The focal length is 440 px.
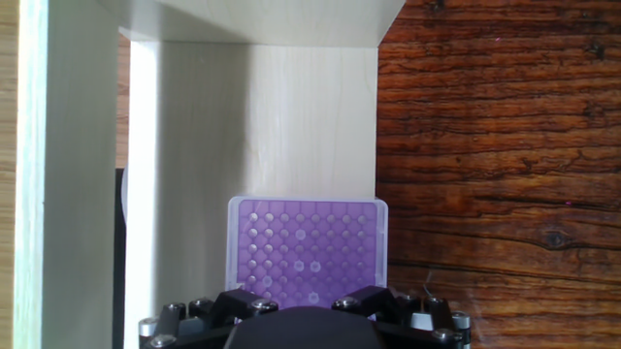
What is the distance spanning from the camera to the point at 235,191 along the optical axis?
298 mm

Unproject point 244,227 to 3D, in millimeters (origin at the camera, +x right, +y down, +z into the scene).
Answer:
(-39, 32, 245)

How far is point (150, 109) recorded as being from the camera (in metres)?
0.297

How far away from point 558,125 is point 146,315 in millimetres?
530

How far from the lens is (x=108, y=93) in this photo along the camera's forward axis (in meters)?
0.246

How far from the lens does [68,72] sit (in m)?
0.198

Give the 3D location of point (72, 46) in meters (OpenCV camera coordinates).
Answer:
(-0.110, -0.057, 0.201)

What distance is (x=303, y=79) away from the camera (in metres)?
0.299

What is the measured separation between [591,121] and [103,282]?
58.9 centimetres

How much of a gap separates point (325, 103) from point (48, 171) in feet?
0.566

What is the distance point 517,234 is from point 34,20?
22.00 inches

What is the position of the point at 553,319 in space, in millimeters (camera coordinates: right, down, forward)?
(310, 192, 569)

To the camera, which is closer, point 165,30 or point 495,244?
point 165,30

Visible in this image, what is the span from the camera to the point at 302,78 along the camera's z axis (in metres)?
0.299

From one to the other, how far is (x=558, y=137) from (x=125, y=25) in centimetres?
52.6

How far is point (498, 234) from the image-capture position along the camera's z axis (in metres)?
0.566

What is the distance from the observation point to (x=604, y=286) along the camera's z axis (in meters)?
0.568

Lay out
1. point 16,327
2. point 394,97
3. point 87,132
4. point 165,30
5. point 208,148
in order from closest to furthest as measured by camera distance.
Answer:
1. point 16,327
2. point 87,132
3. point 165,30
4. point 208,148
5. point 394,97

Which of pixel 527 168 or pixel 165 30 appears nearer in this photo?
pixel 165 30

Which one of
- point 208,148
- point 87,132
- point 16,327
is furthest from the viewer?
point 208,148

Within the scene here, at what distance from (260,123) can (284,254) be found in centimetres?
10.0

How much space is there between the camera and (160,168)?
0.297m
